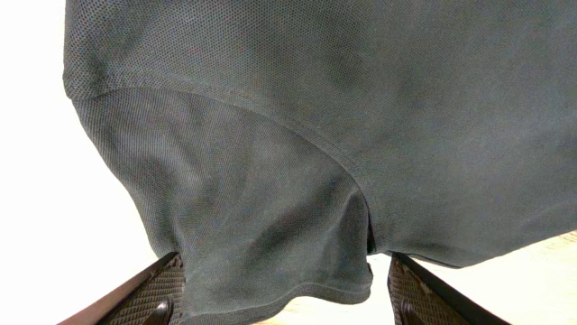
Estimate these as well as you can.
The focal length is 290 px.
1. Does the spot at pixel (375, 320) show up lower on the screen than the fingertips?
yes
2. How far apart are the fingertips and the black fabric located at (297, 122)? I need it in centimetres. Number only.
7.3
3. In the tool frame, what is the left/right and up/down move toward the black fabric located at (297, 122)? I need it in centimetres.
right: 0.5 / up: 2.7
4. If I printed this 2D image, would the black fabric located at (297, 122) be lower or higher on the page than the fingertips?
higher
